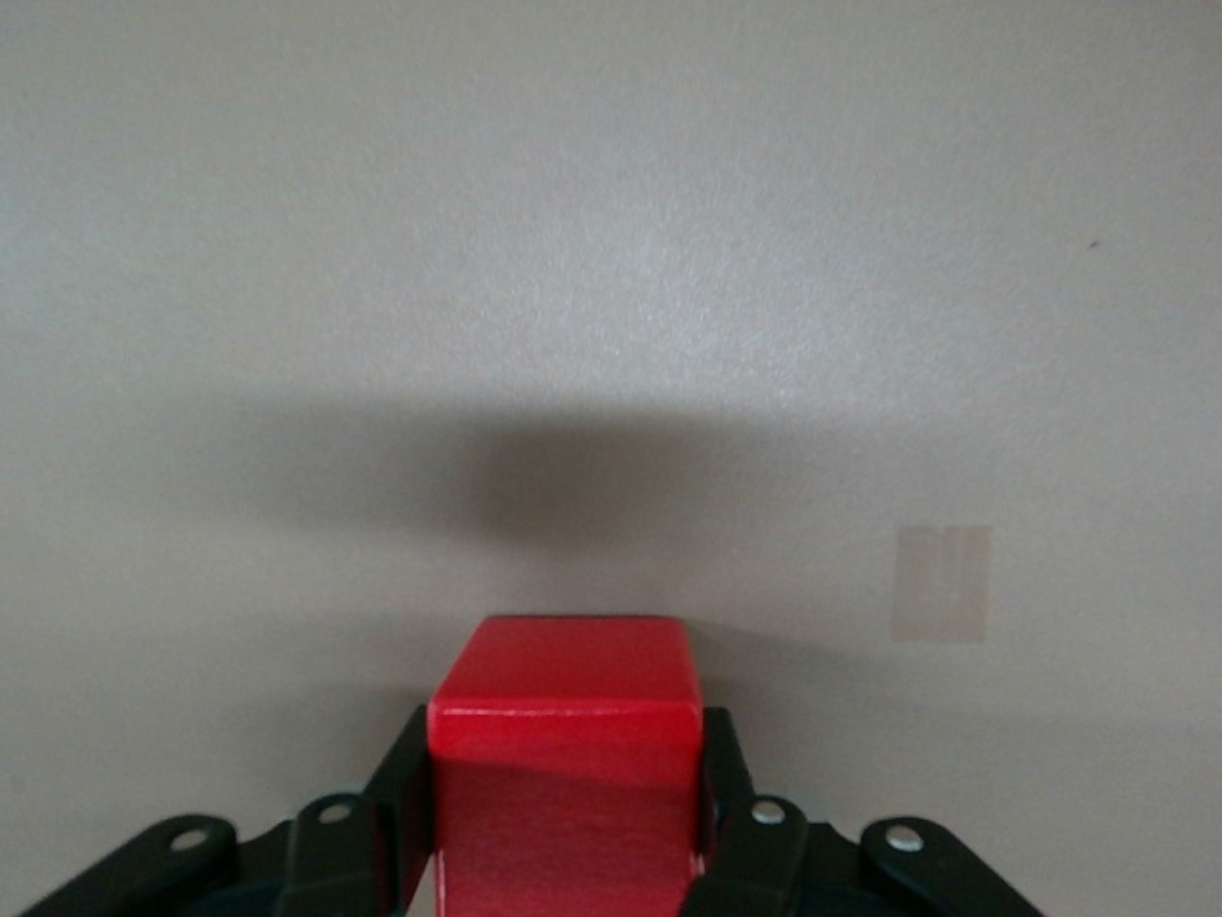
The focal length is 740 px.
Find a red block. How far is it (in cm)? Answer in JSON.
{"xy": [562, 717], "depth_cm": 13.7}
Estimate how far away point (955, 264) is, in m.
0.17
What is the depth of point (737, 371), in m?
0.17
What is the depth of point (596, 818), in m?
0.14
